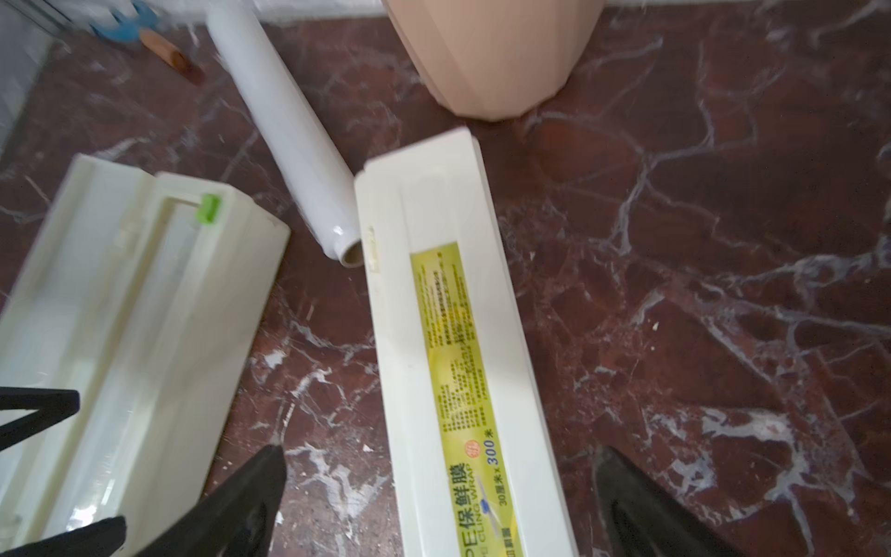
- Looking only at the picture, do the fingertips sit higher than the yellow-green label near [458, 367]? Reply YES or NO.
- NO
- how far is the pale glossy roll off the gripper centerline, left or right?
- left: 139 mm
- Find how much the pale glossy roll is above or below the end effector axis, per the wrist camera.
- up: 69 mm
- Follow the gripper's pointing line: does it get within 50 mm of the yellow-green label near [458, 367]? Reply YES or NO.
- YES
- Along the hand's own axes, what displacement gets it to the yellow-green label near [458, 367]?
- right: 12 mm, down: 29 mm, forward: 72 mm
